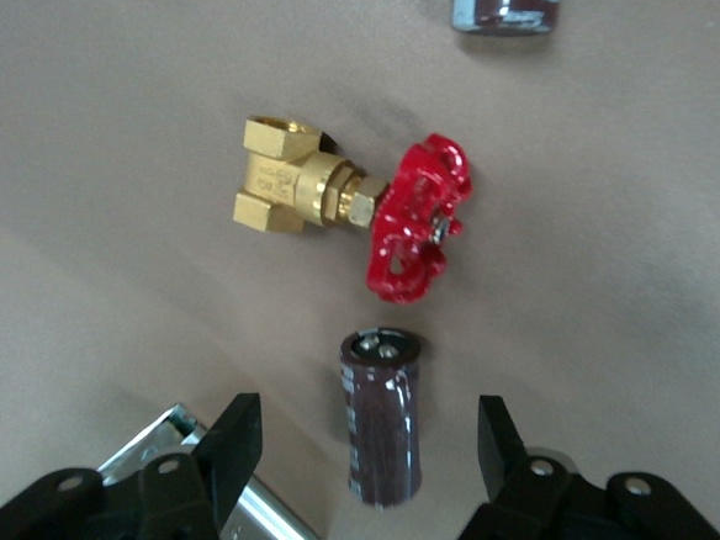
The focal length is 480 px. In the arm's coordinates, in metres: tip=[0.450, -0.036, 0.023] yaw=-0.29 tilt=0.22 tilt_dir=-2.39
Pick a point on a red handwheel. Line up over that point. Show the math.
Red handwheel: at (412, 221)
Where the gripper would land: (369, 424)
Error right in the image: about 0.018 m
Error up in the image: about 0.077 m
Image right, in the arm's axes = (cos(yaw), sin(yaw)) = (cos(-0.29), sin(-0.29)) = (0.958, -0.286)
Image up, in the arm's axes = (-sin(yaw), cos(yaw)) = (0.286, 0.958)
Move = error right * image right + error up * image up = 0.018 * (0.958, -0.286) + 0.077 * (0.286, 0.958) = (0.039, 0.069) m
Target = tip + move = (0.450, -0.036) + (0.039, 0.069) = (0.489, 0.033) m
Length of the move = sqrt(0.039^2 + 0.069^2) = 0.079 m
Lined up already (within 0.02 m)? 0.079 >= 0.02, so no
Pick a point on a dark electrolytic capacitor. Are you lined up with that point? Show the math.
Dark electrolytic capacitor: at (384, 417)
Where the gripper would land: (369, 424)
Error right in the image: about 0.005 m
Error up in the image: about 0.004 m
Image right, in the arm's axes = (cos(yaw), sin(yaw)) = (cos(-0.29), sin(-0.29)) = (0.958, -0.286)
Image up, in the arm's axes = (-sin(yaw), cos(yaw)) = (0.286, 0.958)
Move = error right * image right + error up * image up = 0.005 * (0.958, -0.286) + 0.004 * (0.286, 0.958) = (0.006, 0.002) m
Target = tip + move = (0.450, -0.036) + (0.006, 0.002) = (0.456, -0.034) m
Length of the move = sqrt(0.006^2 + 0.002^2) = 0.006 m
Lined up (within 0.02 m)? 0.006 < 0.02, so yes
